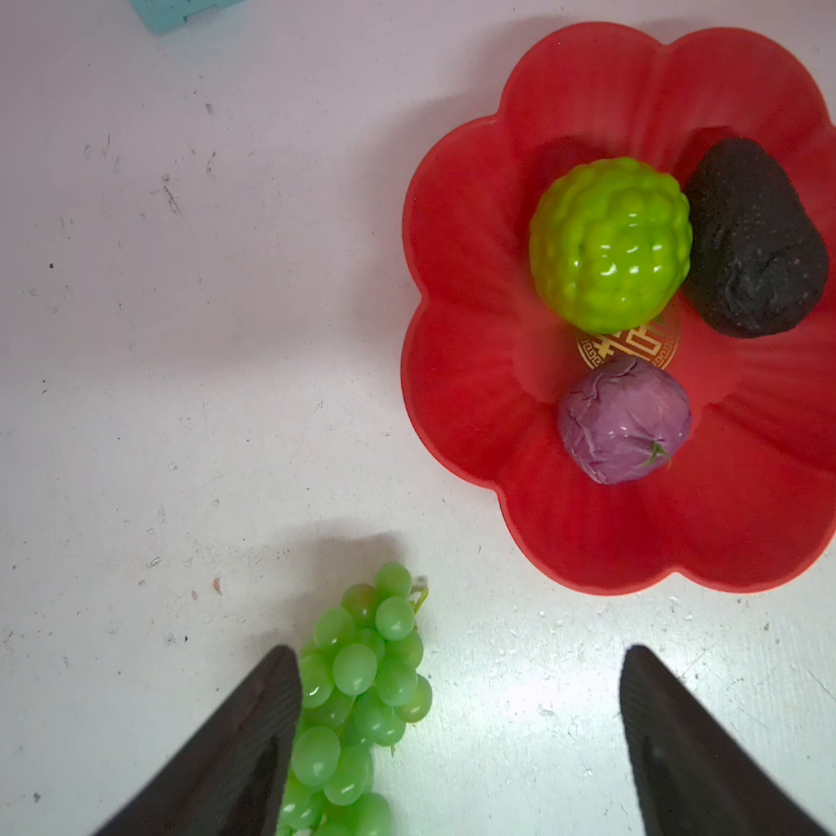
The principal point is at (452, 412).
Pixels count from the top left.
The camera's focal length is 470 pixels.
What translation vector, in mm, points from the camera to the blackish avocado? Axes: x right, y down, z forward.
(140, -55, 218)
where is the bumpy green ball relative to the camera? answer as x, y, z in mm, using x right, y down, z forward.
(67, -75, 203)
